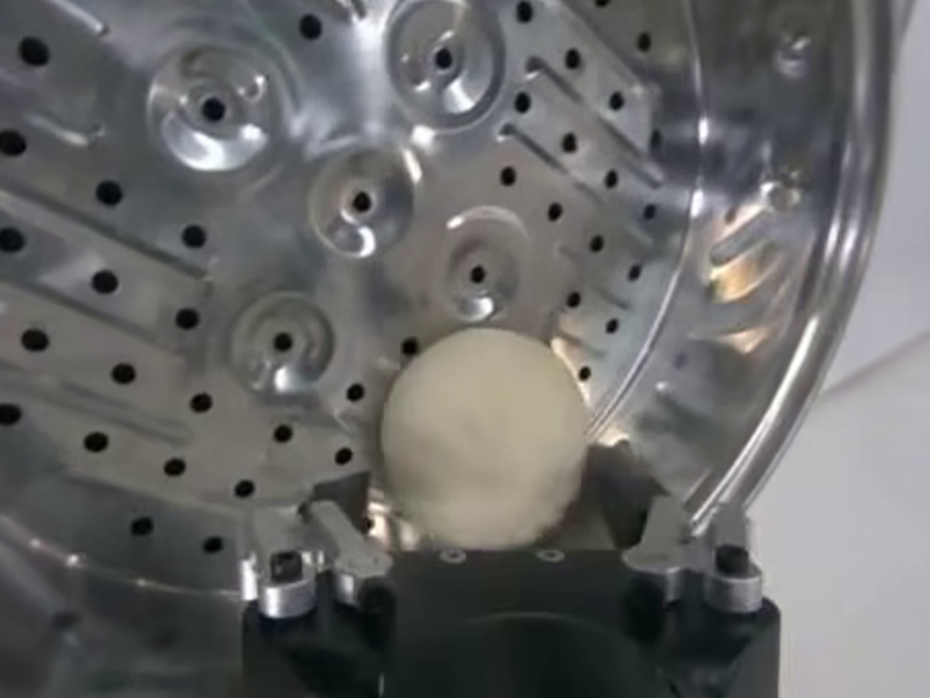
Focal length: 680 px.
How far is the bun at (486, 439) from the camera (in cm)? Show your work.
Actual size ≈ 7.3 cm
Edges: (380, 439), (588, 439)
Apparent size = 588 - 380 = 208 px
Depth = focal length * actual size / apparent size = 680 * 7.3 / 208 = 23.9 cm
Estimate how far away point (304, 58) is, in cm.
19.2
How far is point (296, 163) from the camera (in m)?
0.20
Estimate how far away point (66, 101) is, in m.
0.17
